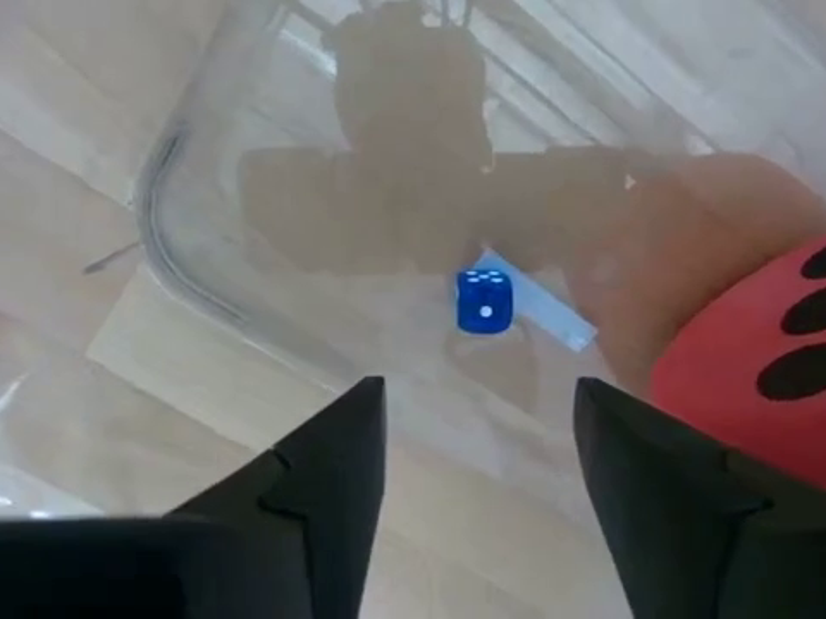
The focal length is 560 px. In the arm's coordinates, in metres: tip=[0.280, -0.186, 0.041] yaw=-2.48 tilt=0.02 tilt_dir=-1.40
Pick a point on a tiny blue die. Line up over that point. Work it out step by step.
Tiny blue die: at (486, 301)
Where the gripper would land: (468, 318)
Gap right in the picture ≈ 0.005 m
Gap up in the picture ≈ 0.005 m
Picture right, in the arm's axes = (cos(yaw), sin(yaw)) = (cos(-2.48), sin(-2.48)) = (-0.789, -0.614)
Picture up, in the arm's axes = (-sin(yaw), cos(yaw)) = (0.614, -0.789)
Move = gap right × picture right + gap up × picture up = 0.005 × (-0.789, -0.614) + 0.005 × (0.614, -0.789) = (-0.001, -0.007) m
Goal = tip + move = (0.280, -0.186) + (-0.001, -0.007) = (0.279, -0.193) m
Length of the move = √((-0.001)² + (-0.007)²) = 0.007 m
Lined up to begin with (within 0.02 m)? 0.007 < 0.02, so yes
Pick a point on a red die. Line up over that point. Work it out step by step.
Red die: at (825, 372)
Where the gripper would land: (468, 318)
Gap right in the picture ≈ 0.061 m
Gap up in the picture ≈ 0.010 m (as if seen from straight overhead; perspective puts the point's pixel below the landing spot)
Picture right, in the arm's axes = (cos(yaw), sin(yaw)) = (cos(-2.48), sin(-2.48)) = (-0.789, -0.614)
Picture up, in the arm's axes = (-sin(yaw), cos(yaw)) = (0.614, -0.789)
Move = gap right × picture right + gap up × picture up = 0.061 × (-0.789, -0.614) + 0.010 × (0.614, -0.789) = (-0.042, -0.045) m
Goal = tip + move = (0.280, -0.186) + (-0.042, -0.045) = (0.238, -0.231) m
Length of the move = √((-0.042)² + (-0.045)²) = 0.062 m
Lined up to begin with (within 0.02 m)? 0.062 ≥ 0.02, so no
